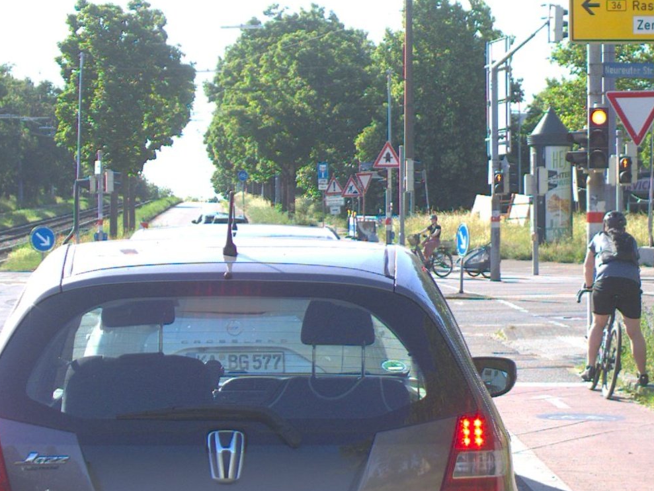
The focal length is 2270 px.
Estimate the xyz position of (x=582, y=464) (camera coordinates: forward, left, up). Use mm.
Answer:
(15187, -1718, -1459)

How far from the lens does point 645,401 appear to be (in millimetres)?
20543

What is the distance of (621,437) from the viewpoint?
17163 mm

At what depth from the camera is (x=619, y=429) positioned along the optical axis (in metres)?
17.8

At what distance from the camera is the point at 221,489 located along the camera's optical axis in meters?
5.73

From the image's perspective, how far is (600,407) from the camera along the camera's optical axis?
1973 cm

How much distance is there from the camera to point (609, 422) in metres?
18.4

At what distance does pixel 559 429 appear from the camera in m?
17.7

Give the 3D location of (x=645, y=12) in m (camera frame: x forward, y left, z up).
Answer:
(29.93, -4.20, 3.05)

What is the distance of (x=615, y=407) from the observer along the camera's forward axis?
64.7 ft

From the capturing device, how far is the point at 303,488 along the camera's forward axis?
18.9 feet

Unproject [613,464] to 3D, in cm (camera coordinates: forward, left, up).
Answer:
(1518, -192, -146)
